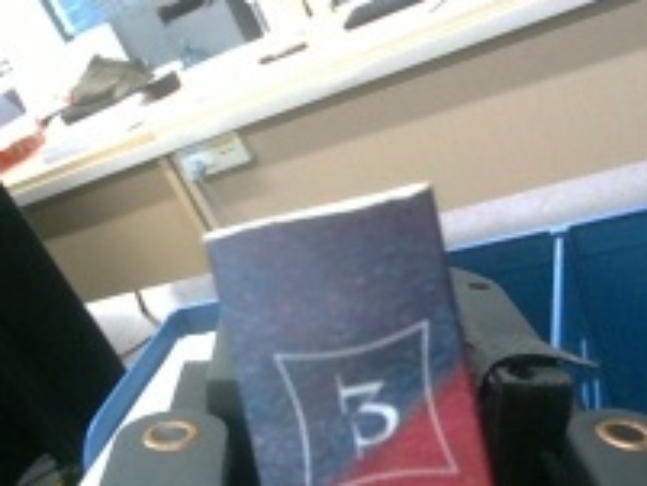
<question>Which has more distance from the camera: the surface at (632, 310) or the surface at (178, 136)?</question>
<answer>The surface at (178, 136) lies farther out.</answer>
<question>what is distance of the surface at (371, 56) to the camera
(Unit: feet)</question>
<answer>It's about 4.5 ft away.</answer>
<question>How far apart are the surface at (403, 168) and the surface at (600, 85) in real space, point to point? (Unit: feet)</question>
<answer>Straight line: 1.3 ft.</answer>
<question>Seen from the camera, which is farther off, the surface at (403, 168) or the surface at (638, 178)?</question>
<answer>The farther one is the surface at (638, 178).</answer>
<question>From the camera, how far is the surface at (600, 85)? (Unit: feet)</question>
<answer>Close to 4.4 ft.</answer>
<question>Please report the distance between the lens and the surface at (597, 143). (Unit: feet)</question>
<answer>Roughly 4.6 ft from the viewpoint.</answer>
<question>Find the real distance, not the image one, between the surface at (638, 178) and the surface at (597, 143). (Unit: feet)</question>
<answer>Best guess: 1.6 ft.</answer>
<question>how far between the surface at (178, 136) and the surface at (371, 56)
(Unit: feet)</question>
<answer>It comes to 1.5 ft.</answer>
